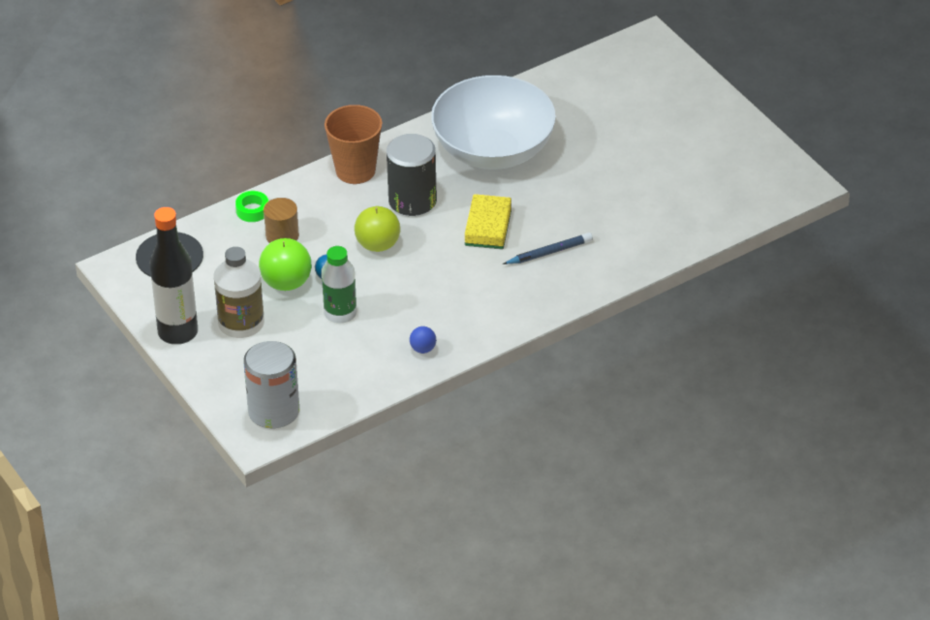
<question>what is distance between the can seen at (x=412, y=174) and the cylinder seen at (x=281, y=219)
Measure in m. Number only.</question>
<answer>0.2</answer>
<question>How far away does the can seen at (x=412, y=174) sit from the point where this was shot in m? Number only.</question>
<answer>4.7</answer>
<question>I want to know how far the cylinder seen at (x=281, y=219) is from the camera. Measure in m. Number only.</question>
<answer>4.6</answer>
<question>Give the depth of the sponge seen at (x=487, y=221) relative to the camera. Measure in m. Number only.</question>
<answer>4.7</answer>
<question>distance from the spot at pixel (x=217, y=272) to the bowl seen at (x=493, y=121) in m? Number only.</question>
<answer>0.6</answer>
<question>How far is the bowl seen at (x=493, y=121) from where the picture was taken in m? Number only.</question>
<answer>4.9</answer>
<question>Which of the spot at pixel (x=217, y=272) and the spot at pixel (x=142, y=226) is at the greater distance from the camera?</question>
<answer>spot at pixel (x=142, y=226)</answer>
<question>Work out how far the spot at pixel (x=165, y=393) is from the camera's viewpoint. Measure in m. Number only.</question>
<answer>5.4</answer>
